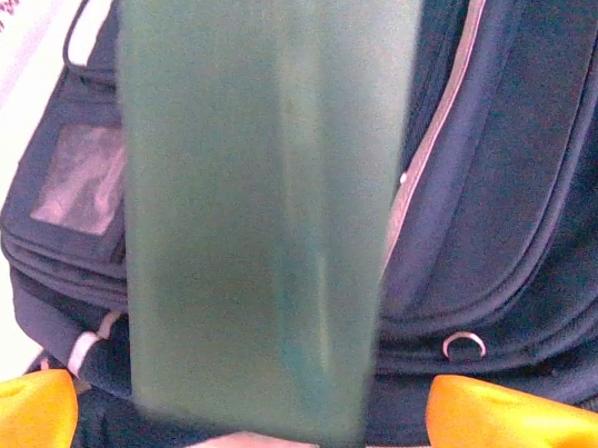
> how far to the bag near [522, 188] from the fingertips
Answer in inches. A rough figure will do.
5 in
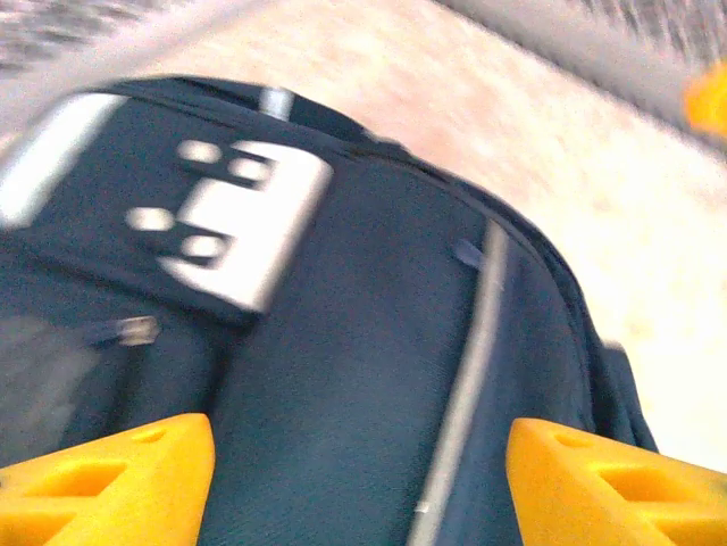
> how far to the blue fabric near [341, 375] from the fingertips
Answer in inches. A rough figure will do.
5 in
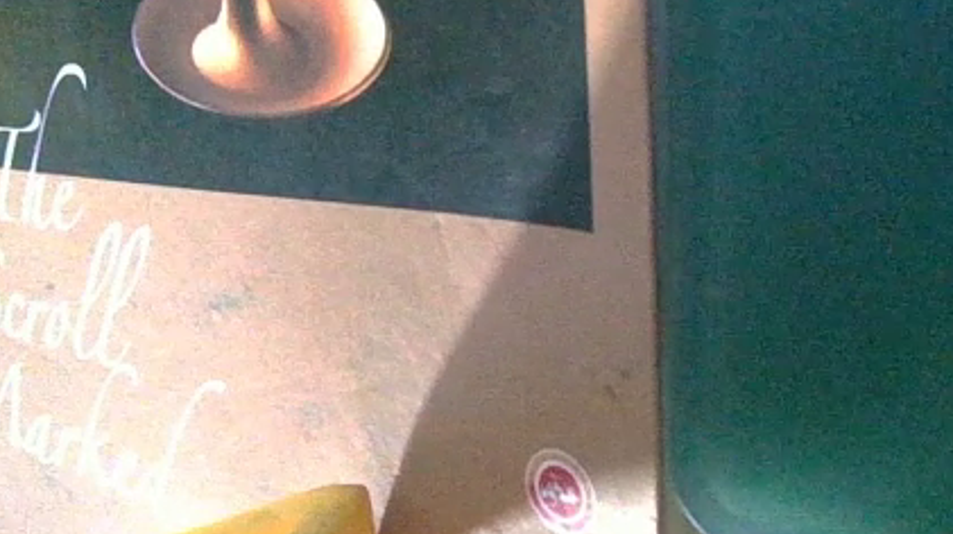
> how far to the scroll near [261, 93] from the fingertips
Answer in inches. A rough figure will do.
2 in
